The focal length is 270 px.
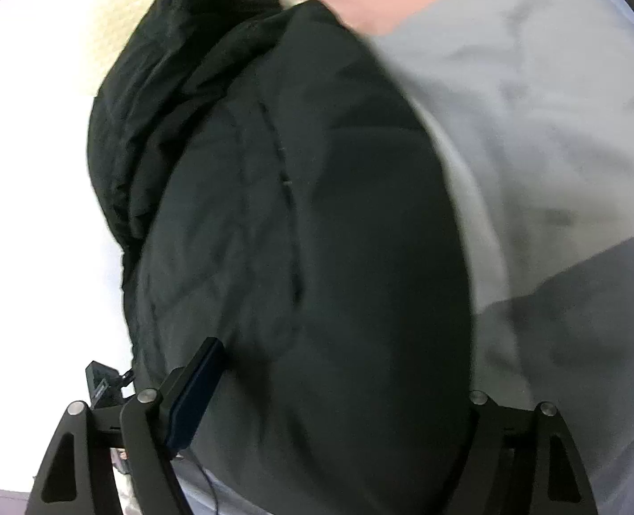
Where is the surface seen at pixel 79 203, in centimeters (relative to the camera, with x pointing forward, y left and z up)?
(108.8, 133.1, 32.1)

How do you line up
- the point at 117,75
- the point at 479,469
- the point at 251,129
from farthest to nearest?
the point at 117,75, the point at 251,129, the point at 479,469

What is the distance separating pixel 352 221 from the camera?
8.9 centimetres

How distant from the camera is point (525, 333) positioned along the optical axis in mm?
86

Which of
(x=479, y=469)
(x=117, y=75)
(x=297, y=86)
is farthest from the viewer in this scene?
(x=117, y=75)

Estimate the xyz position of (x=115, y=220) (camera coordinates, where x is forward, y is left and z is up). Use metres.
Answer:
(0.354, 0.325, 0.063)

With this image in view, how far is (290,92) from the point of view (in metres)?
0.12

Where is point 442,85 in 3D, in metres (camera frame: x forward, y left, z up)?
(0.112, -0.066, 0.090)

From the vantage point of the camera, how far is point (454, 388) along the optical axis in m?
0.07

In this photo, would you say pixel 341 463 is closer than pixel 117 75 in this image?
Yes

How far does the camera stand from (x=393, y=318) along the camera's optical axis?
7.8 cm

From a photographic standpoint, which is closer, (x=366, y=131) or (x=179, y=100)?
(x=366, y=131)

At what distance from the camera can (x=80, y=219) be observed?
3.562 feet

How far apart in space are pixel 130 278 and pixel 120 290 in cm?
99.4

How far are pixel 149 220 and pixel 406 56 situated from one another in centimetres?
39.8

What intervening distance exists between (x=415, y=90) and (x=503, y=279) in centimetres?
10.6

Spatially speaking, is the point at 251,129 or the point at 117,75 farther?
the point at 117,75

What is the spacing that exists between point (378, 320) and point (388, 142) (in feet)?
0.20

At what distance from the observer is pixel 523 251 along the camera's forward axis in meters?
0.09

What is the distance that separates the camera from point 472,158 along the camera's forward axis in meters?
0.10

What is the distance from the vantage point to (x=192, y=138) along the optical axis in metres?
0.24

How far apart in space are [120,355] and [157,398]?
147.3cm

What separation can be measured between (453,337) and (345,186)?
0.06 metres
